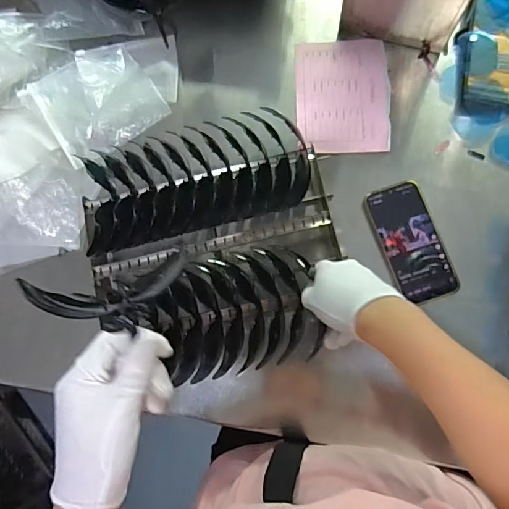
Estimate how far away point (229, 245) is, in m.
0.521
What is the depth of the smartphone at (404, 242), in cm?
58.0
